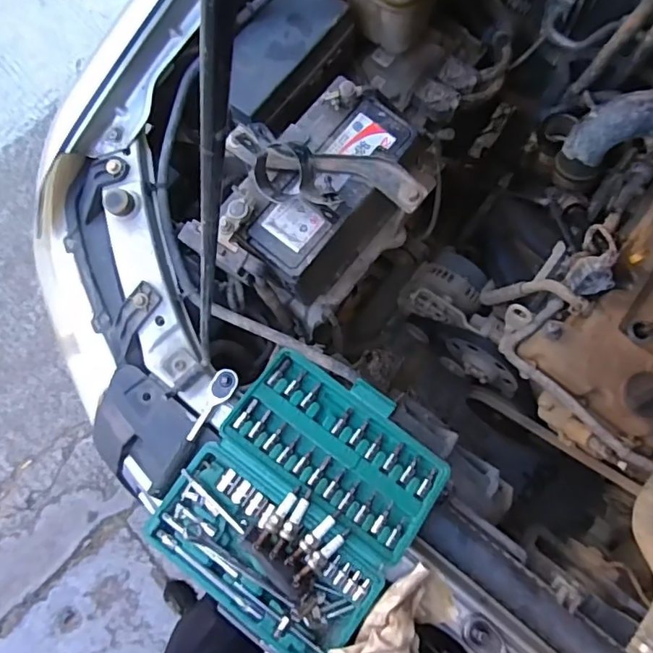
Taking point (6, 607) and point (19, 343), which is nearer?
point (6, 607)

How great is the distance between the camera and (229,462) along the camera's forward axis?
586 millimetres

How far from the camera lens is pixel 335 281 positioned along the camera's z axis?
0.804 meters

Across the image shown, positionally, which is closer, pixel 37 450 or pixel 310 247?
pixel 310 247

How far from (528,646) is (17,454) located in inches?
59.93

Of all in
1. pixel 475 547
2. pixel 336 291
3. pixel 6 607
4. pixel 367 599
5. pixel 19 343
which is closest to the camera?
pixel 367 599

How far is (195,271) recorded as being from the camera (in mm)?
680

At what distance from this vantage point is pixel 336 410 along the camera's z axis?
61.5 cm

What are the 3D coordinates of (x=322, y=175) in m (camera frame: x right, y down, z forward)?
(-0.004, -0.174, 0.607)

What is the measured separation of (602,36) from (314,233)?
1.834ft

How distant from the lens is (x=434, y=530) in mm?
627

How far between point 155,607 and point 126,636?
10.2 cm

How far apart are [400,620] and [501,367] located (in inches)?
18.14

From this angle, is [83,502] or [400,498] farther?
[83,502]

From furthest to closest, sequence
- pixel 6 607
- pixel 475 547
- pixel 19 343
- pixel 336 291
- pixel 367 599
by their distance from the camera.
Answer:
pixel 19 343 > pixel 6 607 > pixel 336 291 > pixel 475 547 > pixel 367 599

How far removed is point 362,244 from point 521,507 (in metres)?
1.077

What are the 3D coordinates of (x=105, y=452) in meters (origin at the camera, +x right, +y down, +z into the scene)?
(-0.262, 0.148, 0.655)

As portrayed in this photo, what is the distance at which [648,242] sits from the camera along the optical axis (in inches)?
29.30

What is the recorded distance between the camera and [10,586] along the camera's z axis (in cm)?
151.9

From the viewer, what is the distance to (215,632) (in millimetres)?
910

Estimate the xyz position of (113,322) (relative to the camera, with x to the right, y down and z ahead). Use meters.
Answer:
(-0.250, -0.005, 0.641)

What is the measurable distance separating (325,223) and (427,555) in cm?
38.4

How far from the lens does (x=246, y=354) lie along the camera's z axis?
82.3 centimetres
